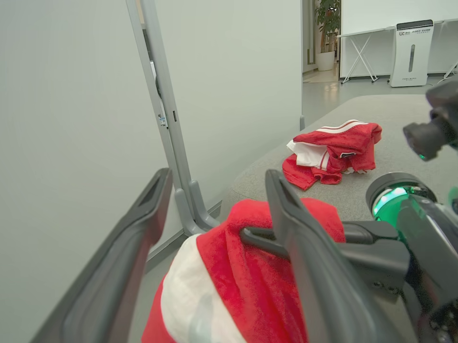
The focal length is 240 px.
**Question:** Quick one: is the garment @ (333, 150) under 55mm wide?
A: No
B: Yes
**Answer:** A

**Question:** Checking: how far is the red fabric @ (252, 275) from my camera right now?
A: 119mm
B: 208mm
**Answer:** A

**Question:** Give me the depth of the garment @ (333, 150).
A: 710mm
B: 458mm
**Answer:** B

